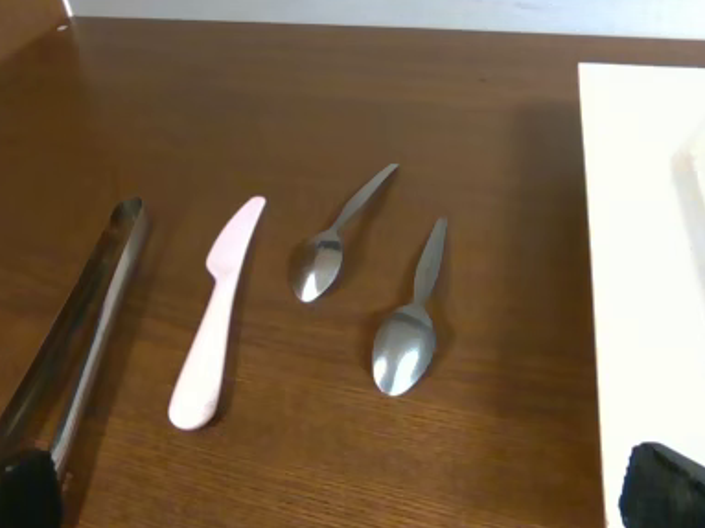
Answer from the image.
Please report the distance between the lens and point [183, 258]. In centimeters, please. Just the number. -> 35.1
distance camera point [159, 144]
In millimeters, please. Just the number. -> 454
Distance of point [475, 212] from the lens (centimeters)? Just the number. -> 36.6
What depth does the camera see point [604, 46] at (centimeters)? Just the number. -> 52.7
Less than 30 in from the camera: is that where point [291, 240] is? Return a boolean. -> true
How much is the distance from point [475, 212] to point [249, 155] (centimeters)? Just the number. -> 17.0
